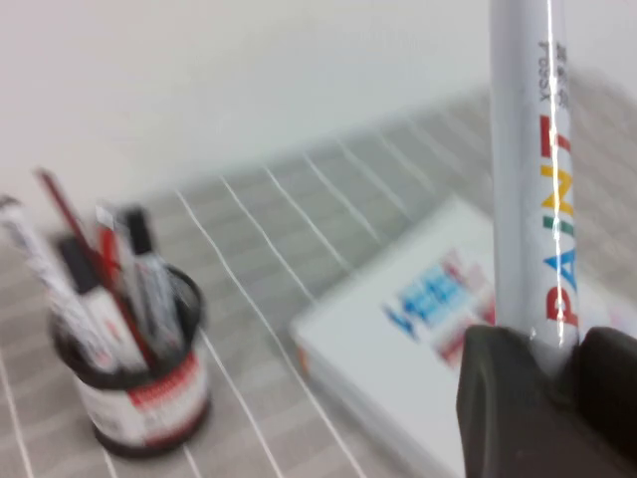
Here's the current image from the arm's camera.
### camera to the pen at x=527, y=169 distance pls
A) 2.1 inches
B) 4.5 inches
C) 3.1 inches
B

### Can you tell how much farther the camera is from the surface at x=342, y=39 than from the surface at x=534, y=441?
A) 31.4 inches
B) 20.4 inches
B

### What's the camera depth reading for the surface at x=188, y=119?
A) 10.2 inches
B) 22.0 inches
B

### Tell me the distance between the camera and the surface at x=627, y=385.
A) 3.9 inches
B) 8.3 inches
A

